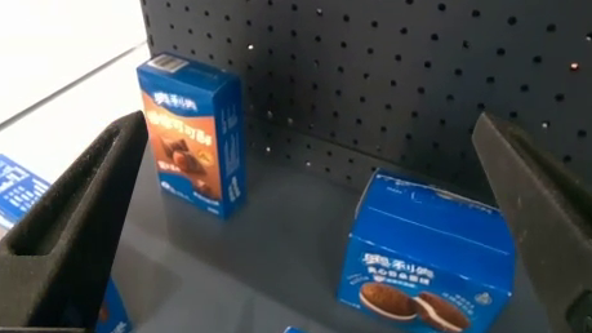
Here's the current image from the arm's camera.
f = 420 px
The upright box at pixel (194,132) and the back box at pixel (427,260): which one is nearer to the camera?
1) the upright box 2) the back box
2) the back box
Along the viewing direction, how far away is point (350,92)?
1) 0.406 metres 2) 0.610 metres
1) 0.406 metres
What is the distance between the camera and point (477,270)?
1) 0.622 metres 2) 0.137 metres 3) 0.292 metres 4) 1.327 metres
3) 0.292 metres
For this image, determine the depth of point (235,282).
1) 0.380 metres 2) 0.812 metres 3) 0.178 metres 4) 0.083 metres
1) 0.380 metres
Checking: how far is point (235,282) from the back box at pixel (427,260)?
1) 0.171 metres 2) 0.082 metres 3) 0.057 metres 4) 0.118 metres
1) 0.171 metres
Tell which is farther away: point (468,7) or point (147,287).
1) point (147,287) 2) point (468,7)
1) point (147,287)
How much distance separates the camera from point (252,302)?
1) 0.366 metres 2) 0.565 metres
1) 0.366 metres
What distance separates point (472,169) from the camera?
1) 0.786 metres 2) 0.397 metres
2) 0.397 metres
